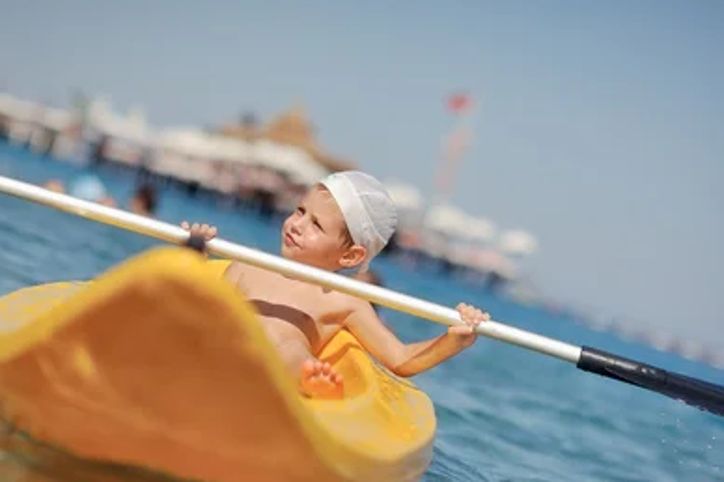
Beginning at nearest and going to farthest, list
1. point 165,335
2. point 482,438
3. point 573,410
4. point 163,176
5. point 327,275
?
point 165,335 → point 327,275 → point 482,438 → point 573,410 → point 163,176

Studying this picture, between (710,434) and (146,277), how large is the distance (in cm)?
1432

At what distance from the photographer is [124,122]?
55088 mm

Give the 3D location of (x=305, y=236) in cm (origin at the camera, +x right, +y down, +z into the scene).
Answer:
(-22, -2, 396)

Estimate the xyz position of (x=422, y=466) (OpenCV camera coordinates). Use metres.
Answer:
(0.24, 0.90, 4.03)

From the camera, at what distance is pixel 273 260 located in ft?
11.9

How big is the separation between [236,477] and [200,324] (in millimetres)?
677

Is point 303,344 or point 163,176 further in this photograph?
point 163,176

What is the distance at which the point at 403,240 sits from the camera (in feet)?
203

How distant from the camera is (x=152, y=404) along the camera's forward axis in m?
2.83

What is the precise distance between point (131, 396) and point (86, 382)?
0.45ft

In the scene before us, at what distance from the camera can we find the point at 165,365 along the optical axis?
8.92 feet

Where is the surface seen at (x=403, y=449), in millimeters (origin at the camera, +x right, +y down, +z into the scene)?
(151, 750, 3619)

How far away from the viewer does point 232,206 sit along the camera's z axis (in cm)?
5884

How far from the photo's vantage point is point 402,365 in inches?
163

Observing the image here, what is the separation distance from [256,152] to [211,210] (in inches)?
256

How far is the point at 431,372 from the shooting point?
10424mm

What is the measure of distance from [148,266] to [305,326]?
1.58 m

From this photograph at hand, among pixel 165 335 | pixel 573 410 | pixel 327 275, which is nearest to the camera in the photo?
pixel 165 335

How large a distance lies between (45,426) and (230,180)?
55.3 metres

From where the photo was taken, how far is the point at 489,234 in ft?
202

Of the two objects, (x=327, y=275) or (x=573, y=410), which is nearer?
(x=327, y=275)

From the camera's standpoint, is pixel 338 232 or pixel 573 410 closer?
pixel 338 232
